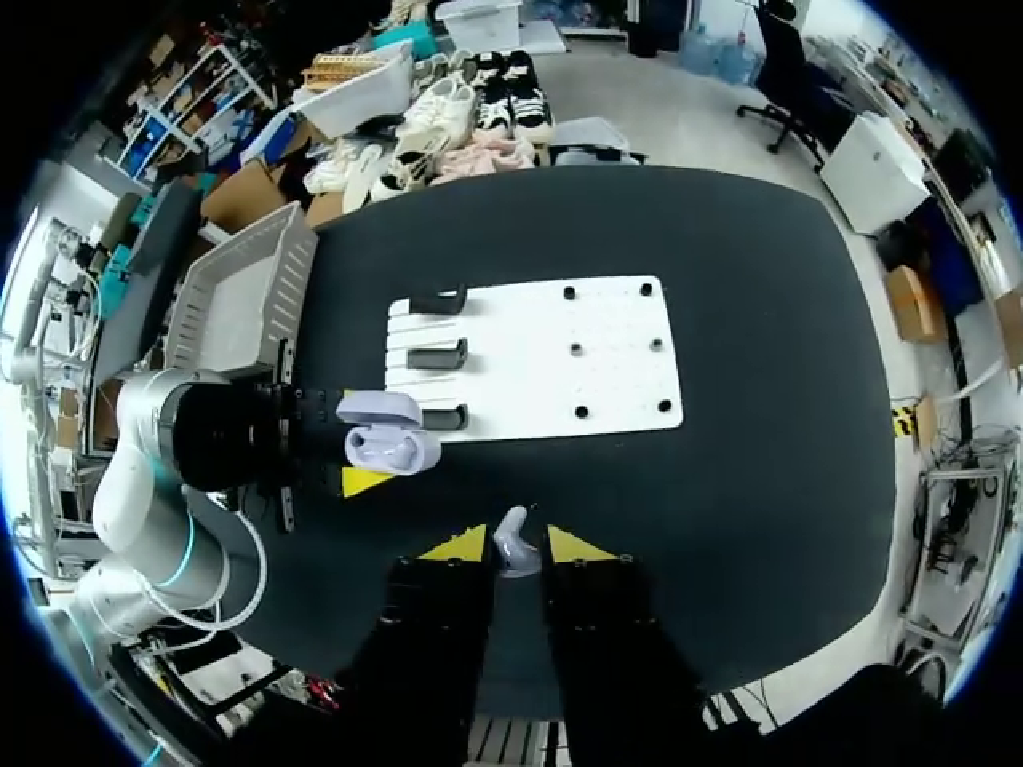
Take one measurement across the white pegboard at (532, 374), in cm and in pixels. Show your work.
Actual size ≈ 15.8 cm
Endpoints: (527, 283), (536, 437)
Size in the image = √((536 − 527)² + (437 − 283)²) = 154 px
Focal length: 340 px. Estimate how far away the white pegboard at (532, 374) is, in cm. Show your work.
Depth = focal length × actual size ÷ size in the image = 340 × 15.8 ÷ 154 = 34.9 cm
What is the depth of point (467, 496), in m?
0.322
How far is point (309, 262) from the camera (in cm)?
39.5
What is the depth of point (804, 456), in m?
0.277
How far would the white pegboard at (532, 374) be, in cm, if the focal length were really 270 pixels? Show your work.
Depth = focal length × actual size ÷ size in the image = 270 × 15.8 ÷ 154 = 27.7 cm
